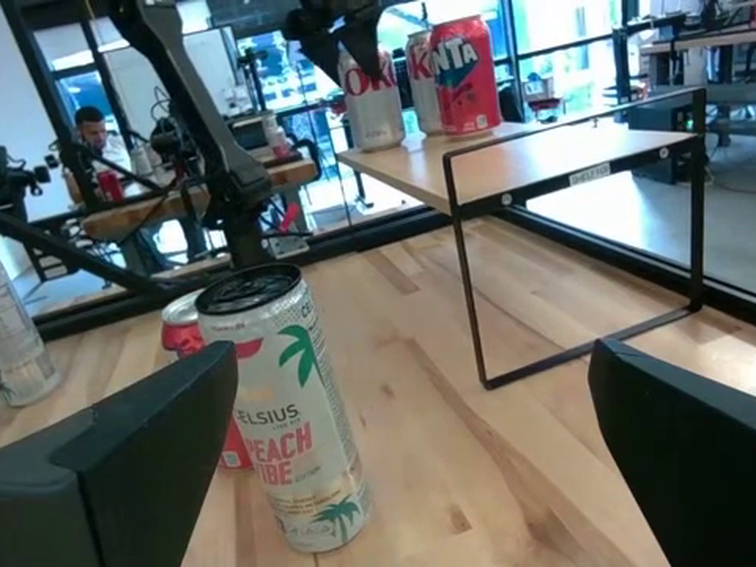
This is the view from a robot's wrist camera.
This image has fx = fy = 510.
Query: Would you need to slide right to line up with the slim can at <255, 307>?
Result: no
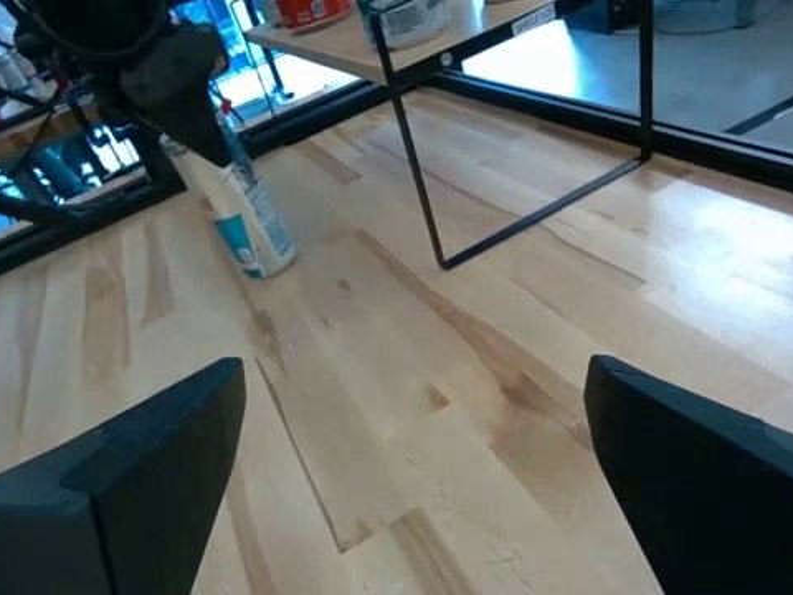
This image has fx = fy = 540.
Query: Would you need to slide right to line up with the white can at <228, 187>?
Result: no
